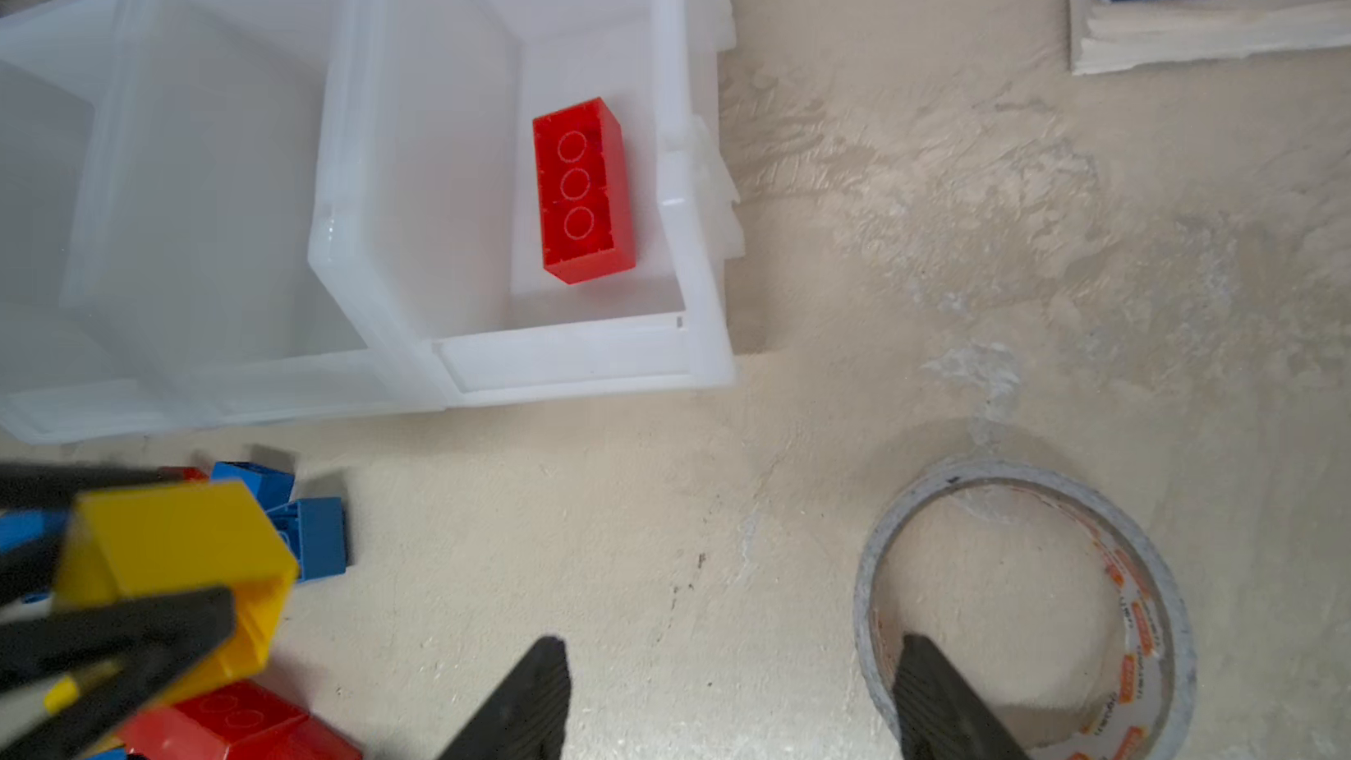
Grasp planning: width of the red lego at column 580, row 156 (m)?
0.036m.
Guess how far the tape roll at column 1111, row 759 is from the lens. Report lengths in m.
0.155m.
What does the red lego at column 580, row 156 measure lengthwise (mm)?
68mm.
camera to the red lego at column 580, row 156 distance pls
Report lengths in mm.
225mm.
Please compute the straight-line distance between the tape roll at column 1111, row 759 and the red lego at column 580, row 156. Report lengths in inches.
10.1in.
